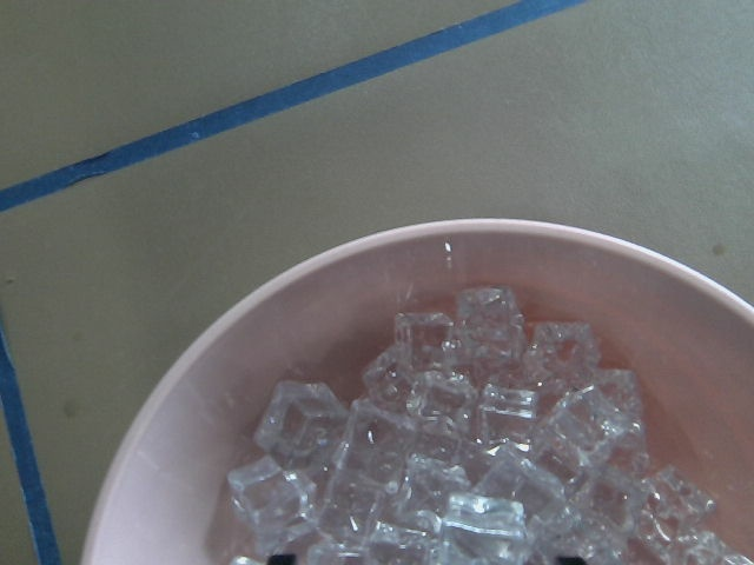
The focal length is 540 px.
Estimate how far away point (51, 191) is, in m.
0.251
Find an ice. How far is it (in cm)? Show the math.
Location: (299, 430)
Endpoints: (284, 466), (320, 384)
Span in pixels = sqrt((320 - 284)**2 + (466 - 384)**2) = 90 px
Physical span ~ 3.1 cm
Distance = focal length * physical span / span in pixels = 540 * 3.1 / 90 = 18.6 cm
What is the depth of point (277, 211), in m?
0.242
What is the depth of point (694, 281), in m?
0.147
